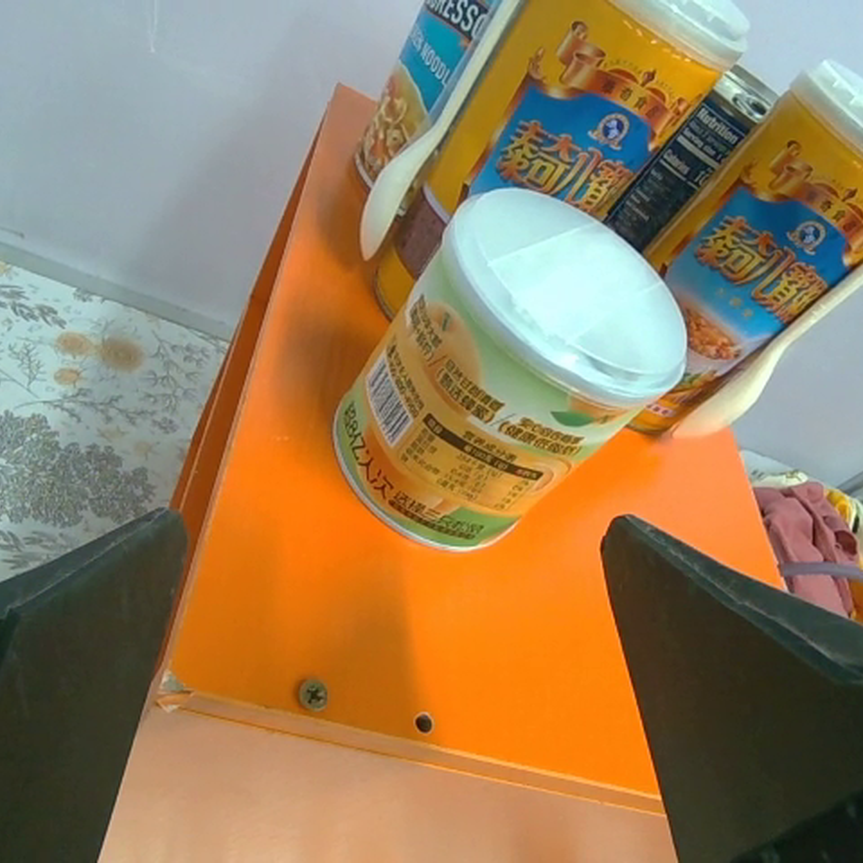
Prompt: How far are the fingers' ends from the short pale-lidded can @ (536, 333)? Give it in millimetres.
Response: 59 millimetres

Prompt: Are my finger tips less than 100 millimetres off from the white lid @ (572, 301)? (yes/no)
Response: yes

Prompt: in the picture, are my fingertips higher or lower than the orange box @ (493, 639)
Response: higher

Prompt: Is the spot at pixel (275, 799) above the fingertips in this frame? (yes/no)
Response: no

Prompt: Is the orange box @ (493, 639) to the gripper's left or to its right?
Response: right

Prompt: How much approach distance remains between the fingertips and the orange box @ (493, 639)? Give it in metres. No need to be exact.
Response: 0.01 metres

